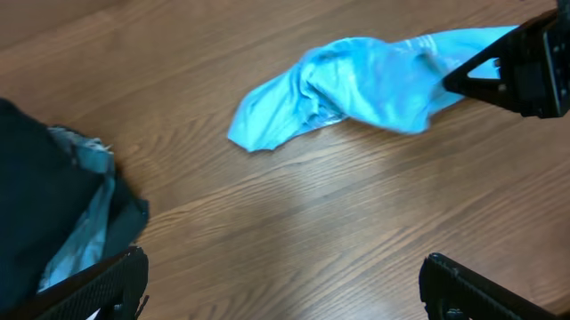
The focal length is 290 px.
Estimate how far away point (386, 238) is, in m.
0.448
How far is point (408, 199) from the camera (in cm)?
45.4
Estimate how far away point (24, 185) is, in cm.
28.9
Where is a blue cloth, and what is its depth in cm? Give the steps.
Position in the image: (365, 79)
Edge pixels: (367, 38), (376, 125)
Apparent size = √((376 − 367)² + (125 − 38)²) = 87 px
Actual size ≈ 12.5 cm
Depth = focal length × actual size / apparent size = 290 × 12.5 / 87 = 41.7 cm
